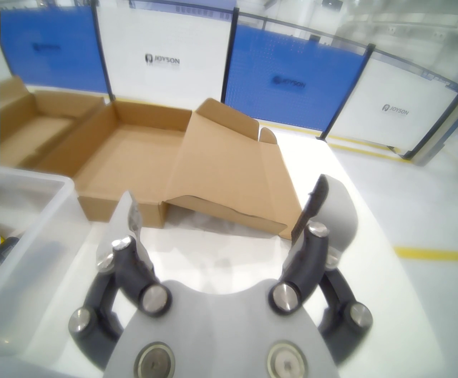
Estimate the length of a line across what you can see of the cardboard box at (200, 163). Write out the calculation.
Actual span ≈ 49.1 cm
Endpoints: (52, 152), (287, 171)
Span in pixels = √((287 - 52)² + (171 - 152)²) = 236 px
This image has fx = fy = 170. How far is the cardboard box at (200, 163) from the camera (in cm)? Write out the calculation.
Distance from the camera = focal length · actual span / span in pixels = 170 · 49.1 / 236 = 35.4 cm
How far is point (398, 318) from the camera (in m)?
0.236
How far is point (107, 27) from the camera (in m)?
1.754
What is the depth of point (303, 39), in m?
1.729
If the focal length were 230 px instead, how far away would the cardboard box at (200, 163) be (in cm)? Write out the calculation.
Distance from the camera = focal length · actual span / span in pixels = 230 · 49.1 / 236 = 47.9 cm
